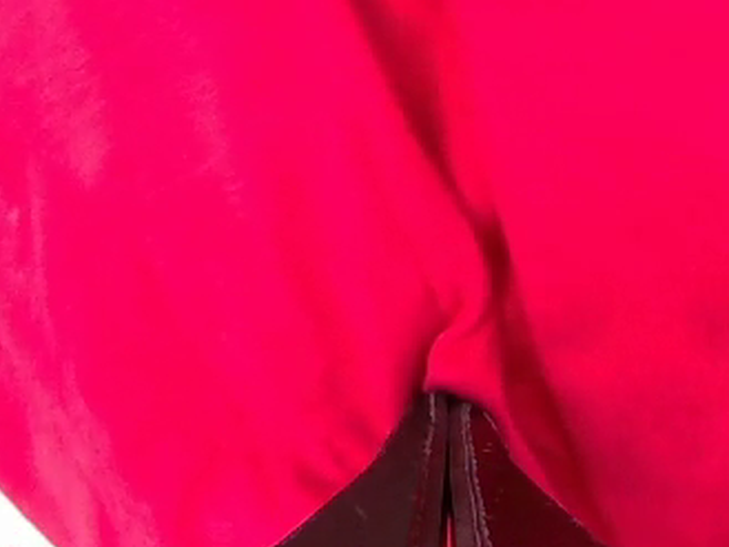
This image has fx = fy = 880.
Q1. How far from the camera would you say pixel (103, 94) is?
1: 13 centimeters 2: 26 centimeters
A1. 1

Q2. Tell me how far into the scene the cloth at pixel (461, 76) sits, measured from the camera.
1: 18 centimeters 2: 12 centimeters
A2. 2

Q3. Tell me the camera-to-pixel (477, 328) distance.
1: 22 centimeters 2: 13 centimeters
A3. 2

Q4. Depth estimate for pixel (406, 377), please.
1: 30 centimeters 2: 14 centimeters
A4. 2

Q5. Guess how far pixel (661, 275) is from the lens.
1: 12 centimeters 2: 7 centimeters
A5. 1

